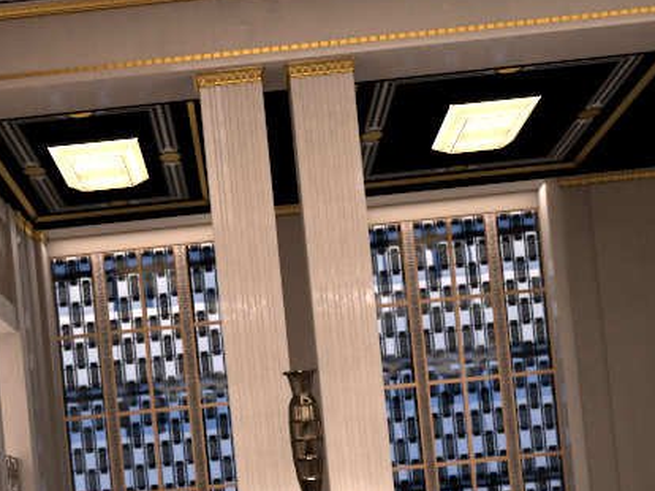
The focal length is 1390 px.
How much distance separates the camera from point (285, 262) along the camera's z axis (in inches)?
889

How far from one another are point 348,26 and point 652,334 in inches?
353

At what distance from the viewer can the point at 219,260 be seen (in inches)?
619

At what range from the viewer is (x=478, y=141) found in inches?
795

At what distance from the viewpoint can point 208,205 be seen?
2251 centimetres

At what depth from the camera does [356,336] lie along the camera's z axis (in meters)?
15.6

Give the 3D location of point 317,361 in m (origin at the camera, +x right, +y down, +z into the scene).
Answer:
(-0.11, 1.29, 15.75)

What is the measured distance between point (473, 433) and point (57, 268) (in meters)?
7.34

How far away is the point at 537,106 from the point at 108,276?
24.9 ft

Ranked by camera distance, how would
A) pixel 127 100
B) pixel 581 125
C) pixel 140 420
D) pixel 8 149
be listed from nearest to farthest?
pixel 127 100 < pixel 8 149 < pixel 581 125 < pixel 140 420

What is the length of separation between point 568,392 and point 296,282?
4.66 metres

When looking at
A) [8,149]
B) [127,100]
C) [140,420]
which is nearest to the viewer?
[127,100]

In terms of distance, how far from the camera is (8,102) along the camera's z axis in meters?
16.3

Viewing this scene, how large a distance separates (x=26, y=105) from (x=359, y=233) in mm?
4147

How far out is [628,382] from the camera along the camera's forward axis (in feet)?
73.6

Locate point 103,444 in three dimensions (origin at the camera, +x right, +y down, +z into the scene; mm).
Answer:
(-3652, 3191, 22499)

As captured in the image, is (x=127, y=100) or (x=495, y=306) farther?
(x=495, y=306)

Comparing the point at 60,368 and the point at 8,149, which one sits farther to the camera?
the point at 60,368

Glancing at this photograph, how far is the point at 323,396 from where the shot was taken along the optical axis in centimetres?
1547

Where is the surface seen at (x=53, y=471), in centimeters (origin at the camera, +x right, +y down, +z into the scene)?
(-430, 348, 2149)

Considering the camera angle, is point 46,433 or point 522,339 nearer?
point 46,433

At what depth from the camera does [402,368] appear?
75.4 ft

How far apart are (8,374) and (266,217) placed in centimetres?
618
